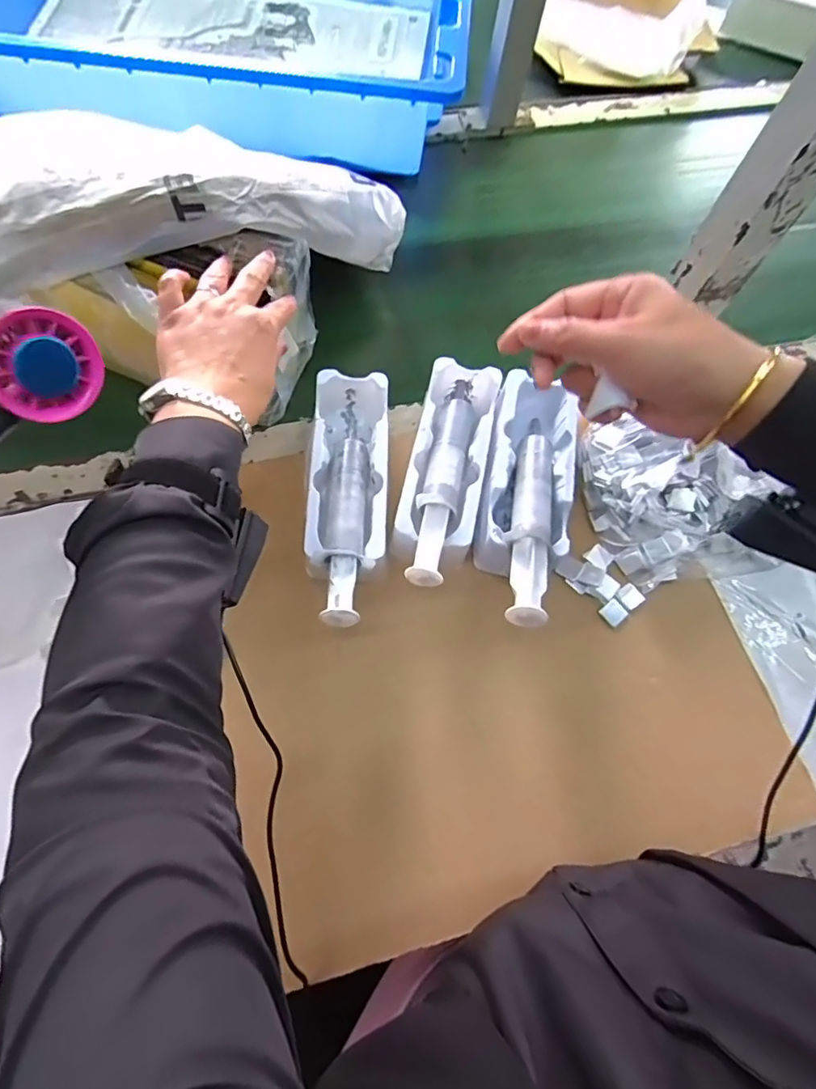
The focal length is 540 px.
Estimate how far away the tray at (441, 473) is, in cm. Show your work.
Endpoints: (466, 368), (422, 586)
Actual span ~ 19.7 cm
Span in pixels = sqrt((466 - 422)**2 + (586 - 368)**2) = 222 px
Depth = focal length * actual span / span in pixels = 540 * 19.7 / 222 = 47.9 cm
